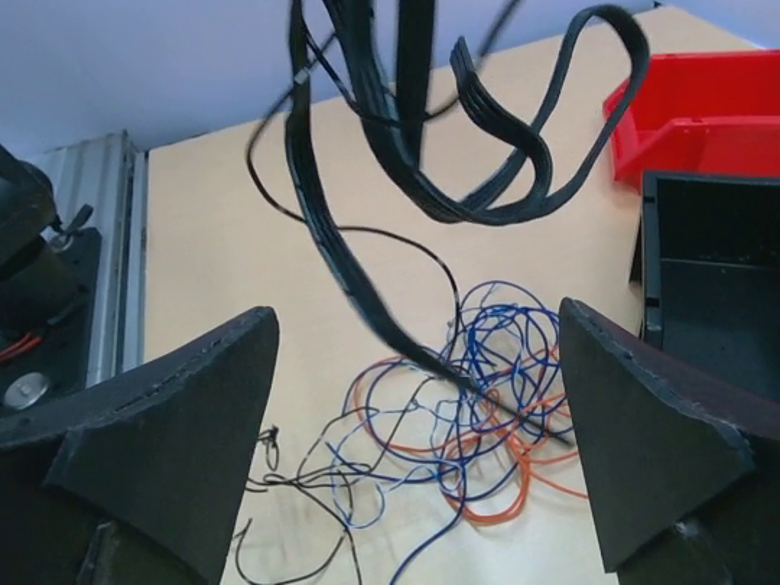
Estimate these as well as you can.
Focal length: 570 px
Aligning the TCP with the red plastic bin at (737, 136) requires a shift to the right.
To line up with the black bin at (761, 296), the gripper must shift right.
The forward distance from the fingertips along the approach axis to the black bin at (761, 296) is 5.7 inches.
